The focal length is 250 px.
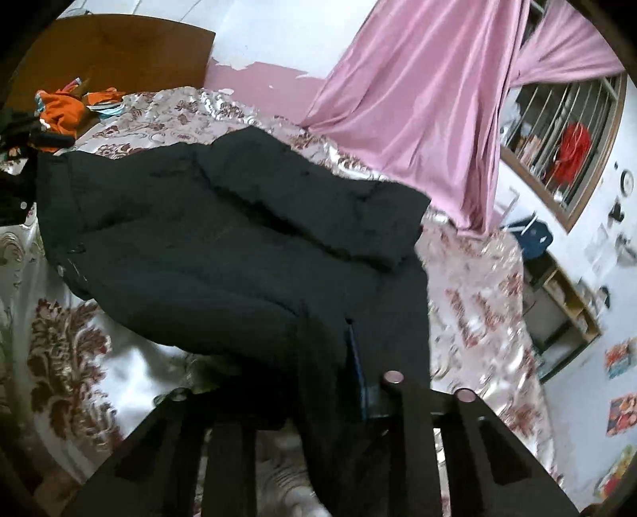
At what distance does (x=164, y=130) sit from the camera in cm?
42.1

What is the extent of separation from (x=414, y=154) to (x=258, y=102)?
38.05 inches

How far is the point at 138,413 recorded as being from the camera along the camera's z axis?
13.2cm

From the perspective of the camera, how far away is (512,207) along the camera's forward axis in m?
1.099

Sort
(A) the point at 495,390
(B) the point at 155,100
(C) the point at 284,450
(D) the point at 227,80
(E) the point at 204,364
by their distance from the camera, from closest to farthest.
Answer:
1. (C) the point at 284,450
2. (E) the point at 204,364
3. (A) the point at 495,390
4. (B) the point at 155,100
5. (D) the point at 227,80

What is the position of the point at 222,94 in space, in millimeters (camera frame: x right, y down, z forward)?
(-550, -984, 1038)

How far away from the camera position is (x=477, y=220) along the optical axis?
1.041 m

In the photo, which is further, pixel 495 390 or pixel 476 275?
pixel 476 275

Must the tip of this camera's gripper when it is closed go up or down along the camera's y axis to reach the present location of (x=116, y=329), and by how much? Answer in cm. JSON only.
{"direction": "down", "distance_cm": 2.5}

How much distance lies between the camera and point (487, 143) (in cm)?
84.6

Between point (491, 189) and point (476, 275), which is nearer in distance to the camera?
point (476, 275)

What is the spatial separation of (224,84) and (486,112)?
156.2cm

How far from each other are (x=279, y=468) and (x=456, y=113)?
1.332m

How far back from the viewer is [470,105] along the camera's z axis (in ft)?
2.734

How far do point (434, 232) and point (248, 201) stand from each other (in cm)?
48.8

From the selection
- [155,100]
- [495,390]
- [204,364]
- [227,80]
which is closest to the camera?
[204,364]

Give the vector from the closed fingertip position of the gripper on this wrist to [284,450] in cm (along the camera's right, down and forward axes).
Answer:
(-3.1, 11.4, 3.0)

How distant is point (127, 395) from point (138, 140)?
45.8 centimetres

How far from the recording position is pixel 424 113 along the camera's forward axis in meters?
0.968

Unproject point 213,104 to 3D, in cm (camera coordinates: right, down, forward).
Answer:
(-55.2, -85.4, 96.9)

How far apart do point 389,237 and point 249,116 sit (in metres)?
0.987

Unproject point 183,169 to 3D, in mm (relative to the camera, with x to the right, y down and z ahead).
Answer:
(-221, -161, 327)

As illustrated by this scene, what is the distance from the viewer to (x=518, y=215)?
1.106m

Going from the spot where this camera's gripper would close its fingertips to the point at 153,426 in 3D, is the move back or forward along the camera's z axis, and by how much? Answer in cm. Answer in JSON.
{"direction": "back", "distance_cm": 8.1}

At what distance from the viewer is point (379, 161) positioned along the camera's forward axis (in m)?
1.199

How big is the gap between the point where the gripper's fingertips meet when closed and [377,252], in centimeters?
23.7

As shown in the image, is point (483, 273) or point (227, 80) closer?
point (483, 273)
